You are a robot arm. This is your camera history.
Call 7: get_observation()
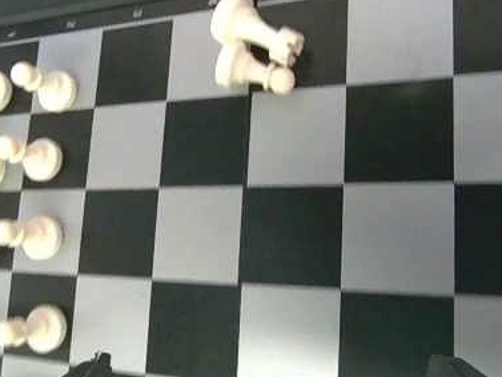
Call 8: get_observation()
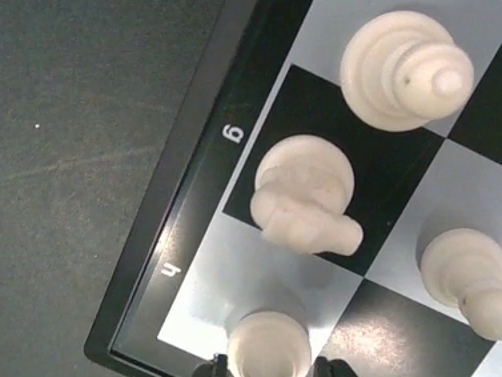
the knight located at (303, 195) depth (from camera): 3 inches
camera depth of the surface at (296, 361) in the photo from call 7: 6 inches
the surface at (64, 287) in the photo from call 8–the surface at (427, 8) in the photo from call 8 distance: 4 inches
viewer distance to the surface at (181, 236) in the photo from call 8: 4 inches
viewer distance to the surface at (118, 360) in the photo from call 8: 4 inches
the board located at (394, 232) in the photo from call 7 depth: 6 inches
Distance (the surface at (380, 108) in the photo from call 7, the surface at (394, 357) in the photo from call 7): 3 inches
